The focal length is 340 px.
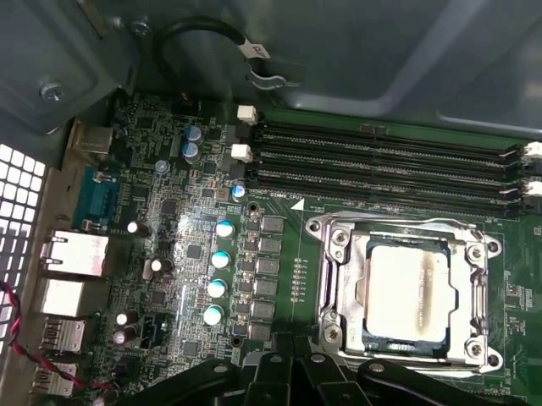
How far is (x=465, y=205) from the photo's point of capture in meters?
0.18

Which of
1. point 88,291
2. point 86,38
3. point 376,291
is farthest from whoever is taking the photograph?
point 376,291

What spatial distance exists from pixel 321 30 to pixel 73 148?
0.12 metres

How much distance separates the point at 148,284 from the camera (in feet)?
0.55

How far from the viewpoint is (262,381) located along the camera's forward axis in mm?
95

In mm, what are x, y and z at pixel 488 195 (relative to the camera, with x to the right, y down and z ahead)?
(117, -6, 179)

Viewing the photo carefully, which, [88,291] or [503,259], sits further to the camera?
[503,259]

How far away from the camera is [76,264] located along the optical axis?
5.45 inches

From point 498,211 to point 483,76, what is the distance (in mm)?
75

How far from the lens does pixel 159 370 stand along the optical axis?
16.0 cm

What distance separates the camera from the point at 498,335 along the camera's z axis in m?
0.17

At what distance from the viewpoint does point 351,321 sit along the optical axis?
0.16 m

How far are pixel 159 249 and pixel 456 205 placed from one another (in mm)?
159

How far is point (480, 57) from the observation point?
131 millimetres

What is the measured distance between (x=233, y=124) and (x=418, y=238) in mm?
115

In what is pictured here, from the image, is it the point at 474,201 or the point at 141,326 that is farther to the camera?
the point at 474,201

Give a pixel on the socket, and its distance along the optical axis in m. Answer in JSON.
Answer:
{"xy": [339, 245], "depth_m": 0.169}

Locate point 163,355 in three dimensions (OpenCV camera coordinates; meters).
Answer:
(-0.052, 0.072, 0.162)
